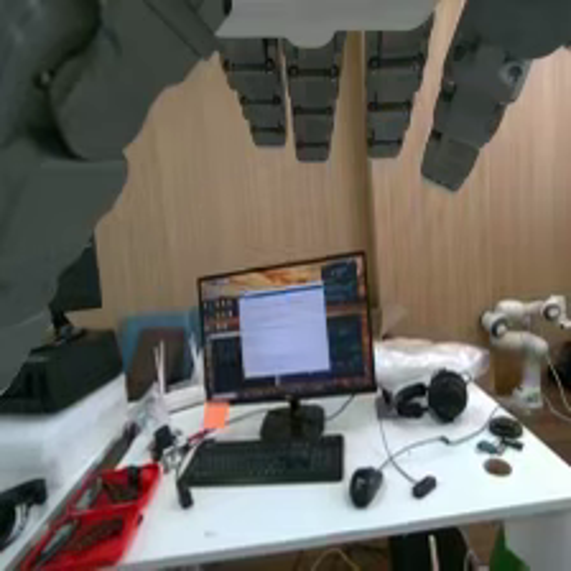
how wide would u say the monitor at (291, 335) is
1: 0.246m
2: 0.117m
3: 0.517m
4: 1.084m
3
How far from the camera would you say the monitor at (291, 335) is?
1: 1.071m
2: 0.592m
1
